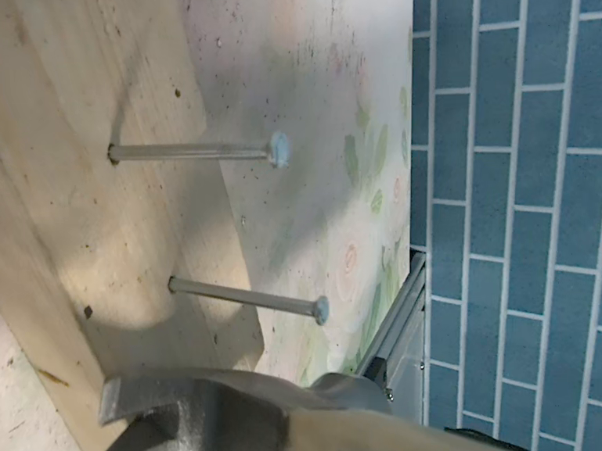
the surface at (339, 140) z-depth: 0.423 metres
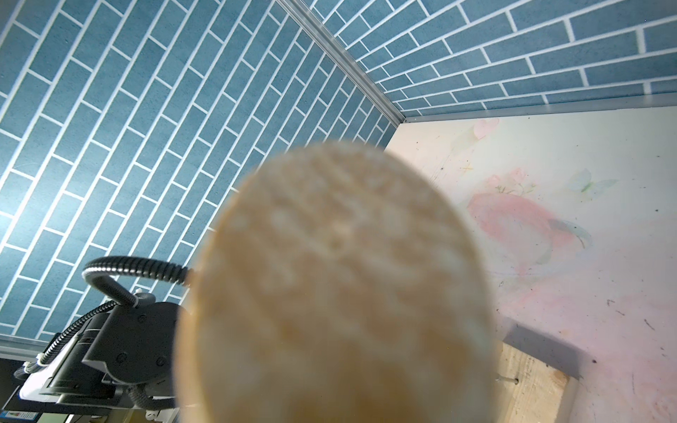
the surface at (206, 206) z-depth: 0.680 metres
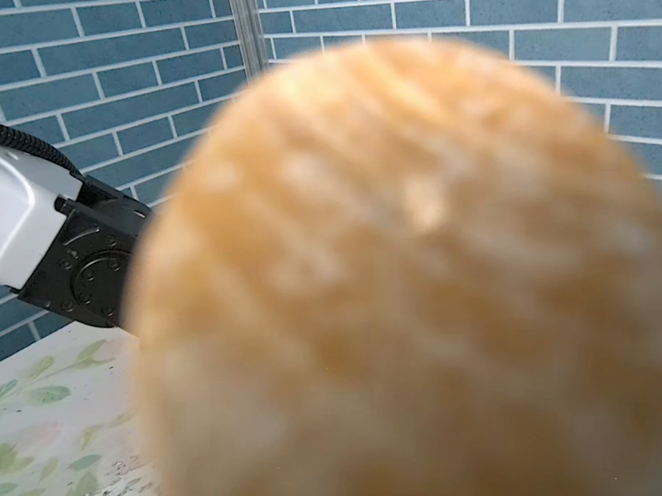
the surface at (552, 57) z-depth: 0.570 metres
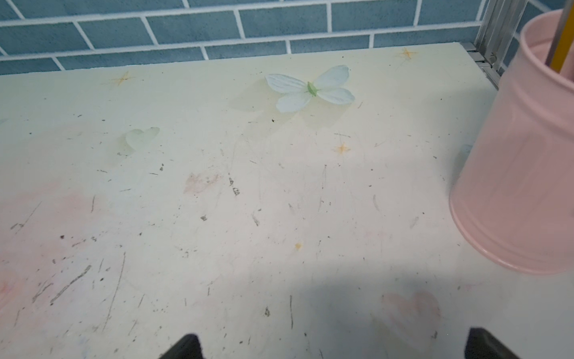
the surface at (394, 257) z-depth: 0.180 metres
